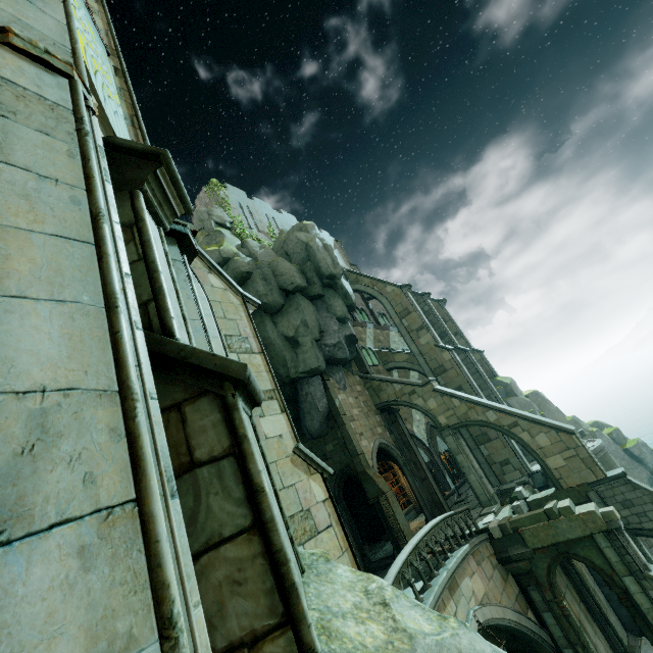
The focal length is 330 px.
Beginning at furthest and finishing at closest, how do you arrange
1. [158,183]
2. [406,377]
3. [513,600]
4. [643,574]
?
[406,377] → [513,600] → [643,574] → [158,183]

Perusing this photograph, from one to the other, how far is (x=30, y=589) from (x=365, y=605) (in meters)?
1.82

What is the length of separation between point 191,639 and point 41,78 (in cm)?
376

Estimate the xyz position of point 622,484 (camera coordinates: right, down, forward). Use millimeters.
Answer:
(13511, 7186, 14883)

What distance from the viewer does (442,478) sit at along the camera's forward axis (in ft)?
77.6

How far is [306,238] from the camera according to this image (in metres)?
24.9

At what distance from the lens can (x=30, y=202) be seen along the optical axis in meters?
1.82

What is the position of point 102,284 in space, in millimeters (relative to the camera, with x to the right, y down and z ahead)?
(-1247, -236, 1818)

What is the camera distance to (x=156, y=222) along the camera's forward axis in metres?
3.65

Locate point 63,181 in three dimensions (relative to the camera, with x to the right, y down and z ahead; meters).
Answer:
(-1.66, -0.92, 2.07)

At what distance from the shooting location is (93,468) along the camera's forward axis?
4.31 feet

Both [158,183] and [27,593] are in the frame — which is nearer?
[27,593]

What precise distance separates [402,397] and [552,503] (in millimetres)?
9736

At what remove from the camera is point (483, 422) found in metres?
18.7

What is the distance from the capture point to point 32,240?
66.8 inches

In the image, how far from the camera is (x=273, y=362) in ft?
68.3

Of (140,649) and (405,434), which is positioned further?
(405,434)

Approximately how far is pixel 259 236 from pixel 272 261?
781cm

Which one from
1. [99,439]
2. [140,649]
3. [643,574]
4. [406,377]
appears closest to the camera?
[140,649]

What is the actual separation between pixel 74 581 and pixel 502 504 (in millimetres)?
21883

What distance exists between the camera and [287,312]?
21578 millimetres

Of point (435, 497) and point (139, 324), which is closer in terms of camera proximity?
point (139, 324)

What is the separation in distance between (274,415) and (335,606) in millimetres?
7688
